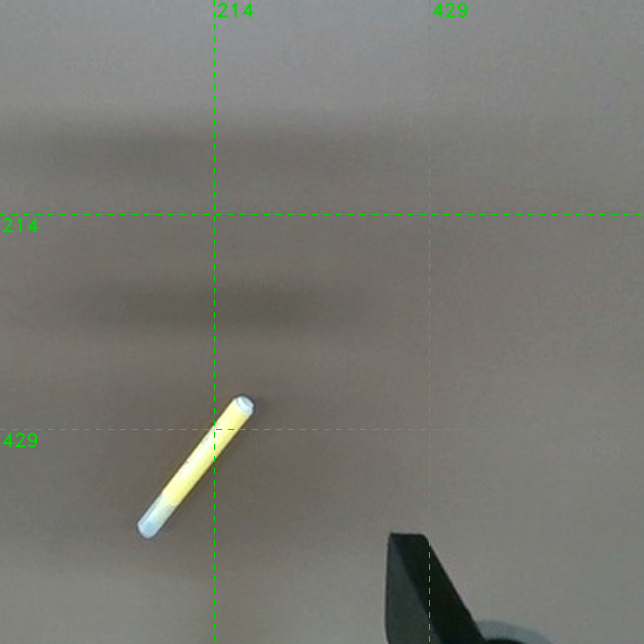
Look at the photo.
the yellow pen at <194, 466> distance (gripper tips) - 37.0 cm.
